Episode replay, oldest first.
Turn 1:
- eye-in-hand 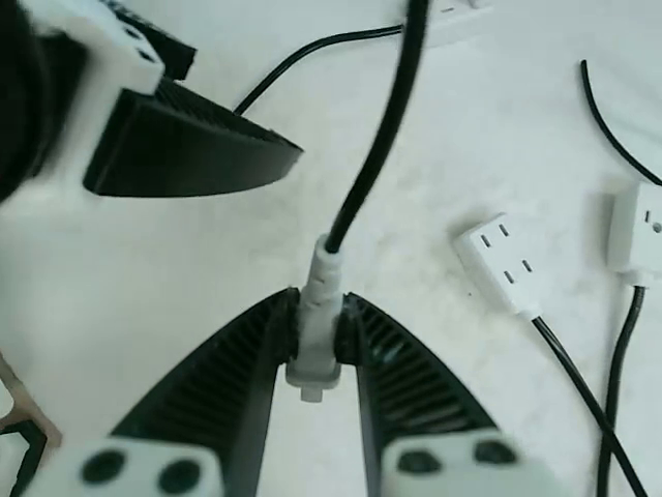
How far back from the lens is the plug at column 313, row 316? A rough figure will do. The plug at column 313, row 316 sits about 0.12 m away.
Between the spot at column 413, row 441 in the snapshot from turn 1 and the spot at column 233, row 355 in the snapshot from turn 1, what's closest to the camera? Closer: the spot at column 413, row 441 in the snapshot from turn 1
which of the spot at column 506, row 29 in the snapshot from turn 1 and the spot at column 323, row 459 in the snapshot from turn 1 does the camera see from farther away The spot at column 506, row 29 in the snapshot from turn 1 is more distant.
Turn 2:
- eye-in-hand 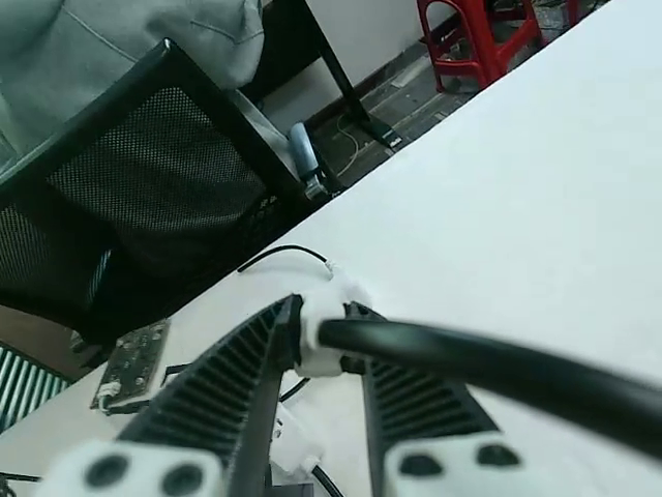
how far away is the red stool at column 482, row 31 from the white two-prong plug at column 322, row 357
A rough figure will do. Just about 1.80 m.
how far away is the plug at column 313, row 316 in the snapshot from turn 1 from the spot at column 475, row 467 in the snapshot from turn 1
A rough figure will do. Best guess: 0.06 m.
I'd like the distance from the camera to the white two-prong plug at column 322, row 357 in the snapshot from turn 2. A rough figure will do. Roughly 0.12 m from the viewpoint.
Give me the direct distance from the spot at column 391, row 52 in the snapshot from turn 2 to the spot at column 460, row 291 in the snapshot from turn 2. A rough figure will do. It's about 2.19 m.
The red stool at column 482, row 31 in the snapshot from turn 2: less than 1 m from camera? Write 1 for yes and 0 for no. 0
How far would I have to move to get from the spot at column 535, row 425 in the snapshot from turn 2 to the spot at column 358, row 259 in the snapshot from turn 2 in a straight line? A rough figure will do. Looks like 0.20 m.
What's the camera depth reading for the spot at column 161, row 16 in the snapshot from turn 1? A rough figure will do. Roughly 0.30 m.
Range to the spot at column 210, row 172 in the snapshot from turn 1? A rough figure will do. Somewhere near 0.12 m.
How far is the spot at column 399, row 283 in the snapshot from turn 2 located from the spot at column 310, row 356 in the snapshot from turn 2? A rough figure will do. 0.25 m or so.
